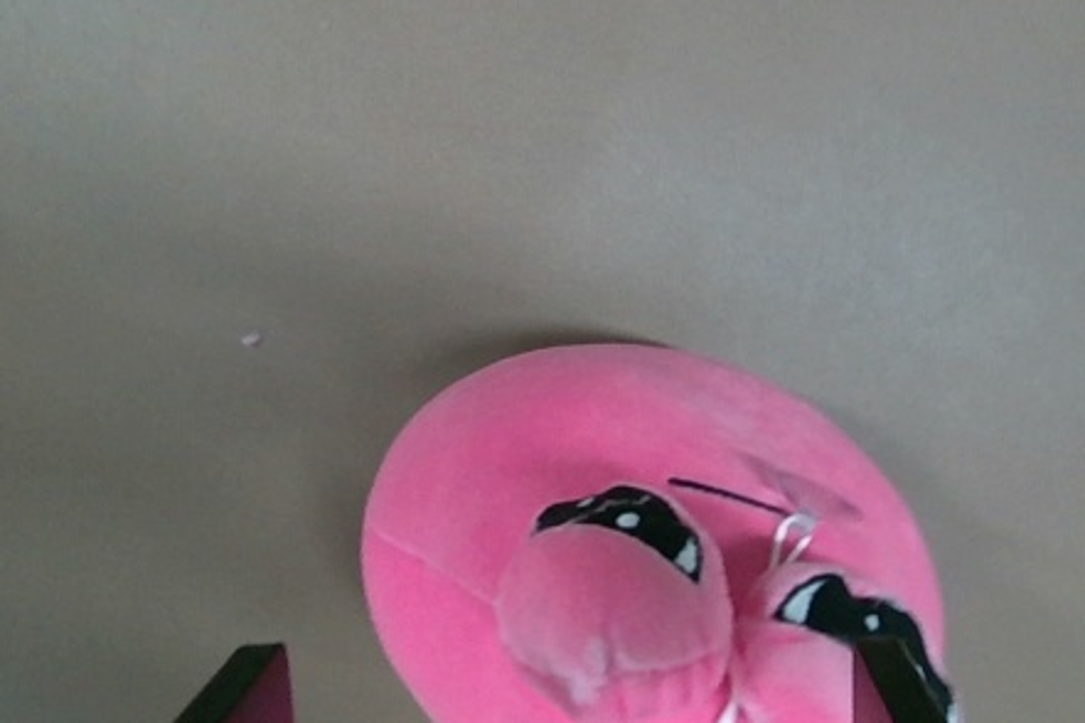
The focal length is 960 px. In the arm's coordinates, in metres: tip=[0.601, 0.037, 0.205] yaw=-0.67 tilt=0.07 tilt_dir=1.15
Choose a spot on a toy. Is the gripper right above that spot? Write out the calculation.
Toy: pixel (633, 554)
Going straight down, the gripper lands at: (579, 625)
Error right in the picture ~ 0.011 m
Error up in the picture ~ 0.010 m
Picture right, in the arm's axes = (cos(yaw), sin(yaw)) = (cos(-0.67), sin(-0.67)) = (0.784, -0.621)
Picture up, in the arm's axes = (-sin(yaw), cos(yaw)) = (0.621, 0.784)
Move = error right * picture right + error up * picture up = 0.011 * (0.784, -0.621) + 0.010 * (0.621, 0.784) = (0.015, 0.001) m
New position = tip + move = (0.601, 0.037) + (0.015, 0.001) = (0.616, 0.038) m
Distance to move = sqrt(0.015**2 + 0.001**2) = 0.015 m
Lined up (within 0.02 m)? 0.015 < 0.02, so yes
